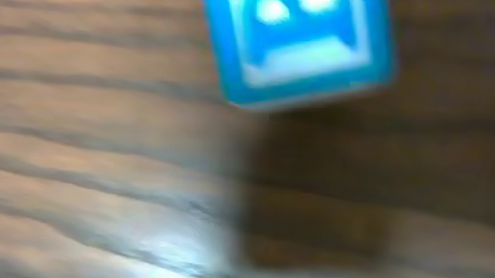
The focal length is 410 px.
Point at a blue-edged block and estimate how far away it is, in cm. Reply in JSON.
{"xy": [297, 11], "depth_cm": 7.0}
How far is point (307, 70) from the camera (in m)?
0.071
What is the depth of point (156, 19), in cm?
10.6
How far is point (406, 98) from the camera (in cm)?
9.6
